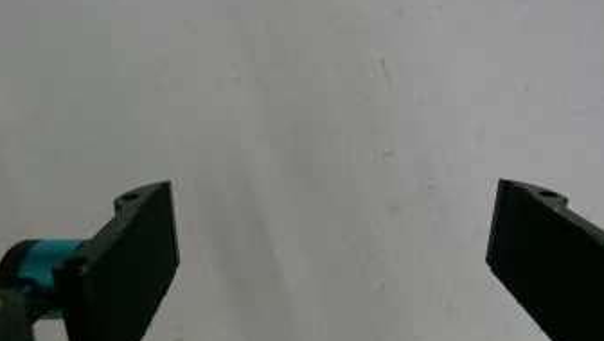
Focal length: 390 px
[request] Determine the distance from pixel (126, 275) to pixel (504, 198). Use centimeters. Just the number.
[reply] 8.8
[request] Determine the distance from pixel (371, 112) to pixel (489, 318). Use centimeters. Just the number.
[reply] 12.5
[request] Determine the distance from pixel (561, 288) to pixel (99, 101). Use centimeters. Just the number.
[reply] 17.3
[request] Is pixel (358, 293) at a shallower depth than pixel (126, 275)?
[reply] No.
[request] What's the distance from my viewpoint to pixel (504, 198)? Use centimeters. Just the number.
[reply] 9.8
